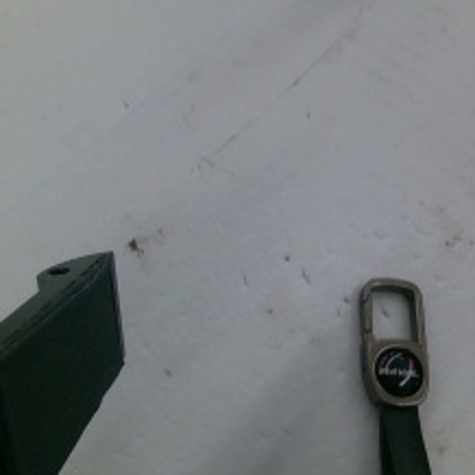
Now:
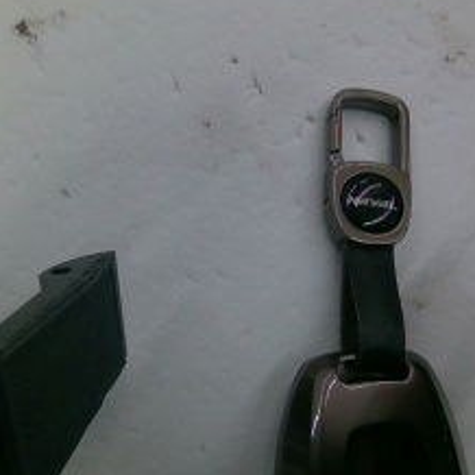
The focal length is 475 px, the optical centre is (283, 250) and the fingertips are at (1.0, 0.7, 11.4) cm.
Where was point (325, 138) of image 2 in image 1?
[359, 317]
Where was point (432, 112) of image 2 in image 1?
[438, 287]
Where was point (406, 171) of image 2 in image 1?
[422, 342]
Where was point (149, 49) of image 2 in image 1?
[224, 254]
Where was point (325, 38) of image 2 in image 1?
[353, 234]
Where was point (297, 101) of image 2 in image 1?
[336, 287]
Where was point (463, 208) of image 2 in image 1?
[468, 365]
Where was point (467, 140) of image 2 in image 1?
[468, 309]
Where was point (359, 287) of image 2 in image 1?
[394, 439]
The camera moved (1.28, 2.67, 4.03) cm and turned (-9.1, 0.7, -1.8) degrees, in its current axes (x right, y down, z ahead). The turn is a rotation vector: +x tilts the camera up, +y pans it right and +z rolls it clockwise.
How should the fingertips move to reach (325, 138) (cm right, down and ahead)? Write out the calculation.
Match in image 1: (359, 317)
Lens distortion: small
Corrected for the turn = (359, 317) rotated by (9.1, -0.7, 1.8) degrees = (351, 243)
Shift in y = 243 - 138 = 105 px
Pixels from centre = 243 - 250 = -7 px
Depth = (focal length · move down - pixels from centre · move ahead) / shift = (475 · 2.67 - (-7) · 4.03) / 105 = (1268.25 - (-28.21)) / 105 = 1296.46 / 105 = 12.3 cm
Right of the camera = (x - centre x) · depth / focal length = (325 - 283) · 12.3 / 475 = 1.1 cm
Down from the camera = (y - centre y) · depth / focal length = (138 - 250) · 12.3 / 475 = -2.9 cm
From the fingertips = (right, down, depth) - fingertips = (1.1, -2.9, 12.3) - (1.0, 0.7, 11.4) = (0.1, -3.6, 0.9) cm
Would closing now pinch that exact spot? no
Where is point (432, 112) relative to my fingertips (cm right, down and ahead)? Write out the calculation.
Match in image 1: (438, 287)
Lens distortion: small
Corrected for the turn = (438, 287) rotated by (9.1, -0.7, 1.8) degrees = (431, 216)
Shift in y = 216 - 112 = 104 px
Pixels from centre = 216 - 250 = -34 px
Depth = (focal length · move down - pixels from centre · move ahead) / shift = (475 · 2.67 - (-34) · 4.03) / 104 = (1268.25 - (-137.02)) / 104 = 1405.27 / 104 = 13.5 cm
Right of the camera = (x - centre x) · depth / focal length = (432 - 283) · 13.5 / 475 = 4.2 cm
Down from the camera = (y - centre y) · depth / focal length = (112 - 250) · 13.5 / 475 = -3.9 cm
From the fingertips = (right, down, depth) - fingertips = (4.2, -3.9, 13.5) - (1.0, 0.7, 11.4) = (3.2, -4.6, 2.1) cm
Would closing now pinch that exact spot? no
